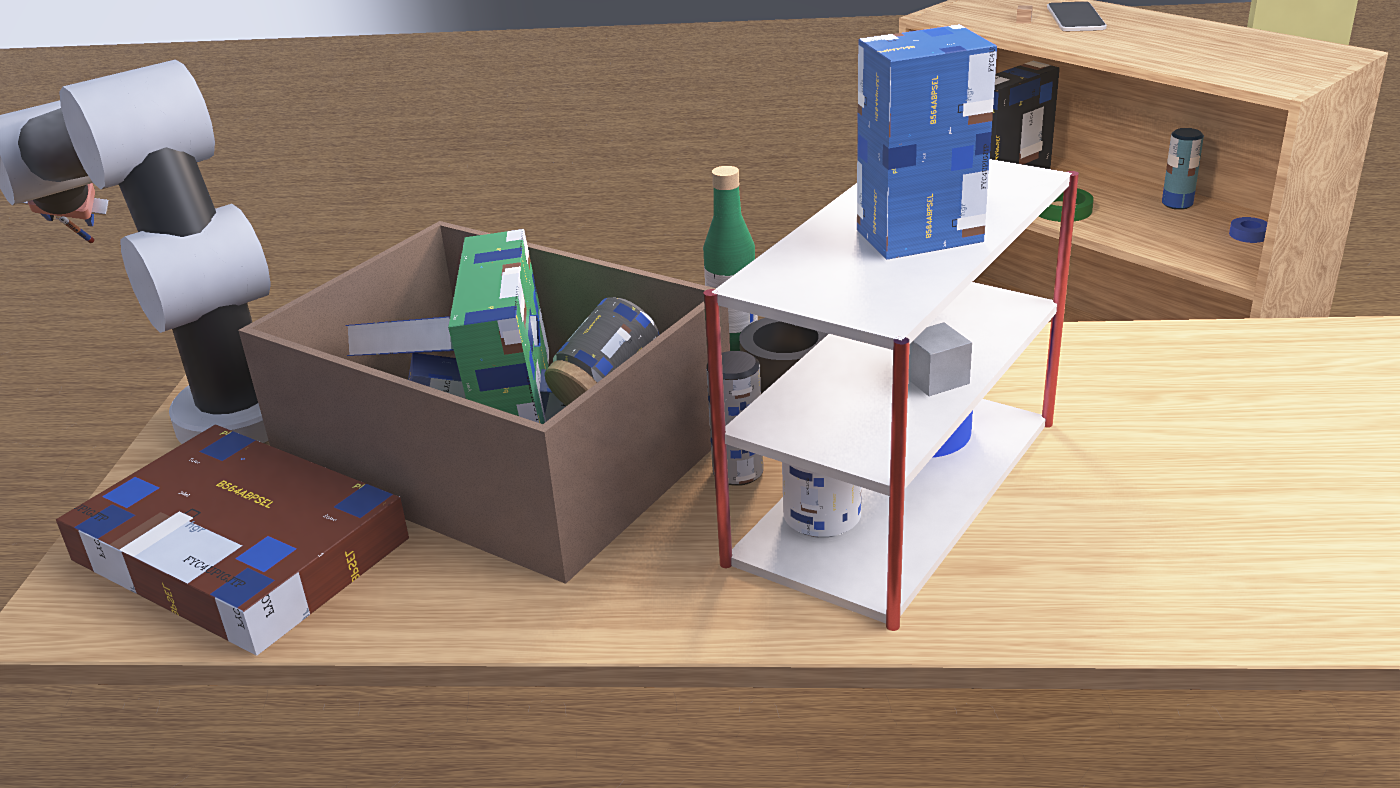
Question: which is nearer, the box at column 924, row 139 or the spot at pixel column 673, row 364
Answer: the box at column 924, row 139

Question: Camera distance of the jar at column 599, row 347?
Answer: about 1.3 metres

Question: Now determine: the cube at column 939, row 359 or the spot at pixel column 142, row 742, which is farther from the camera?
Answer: the spot at pixel column 142, row 742

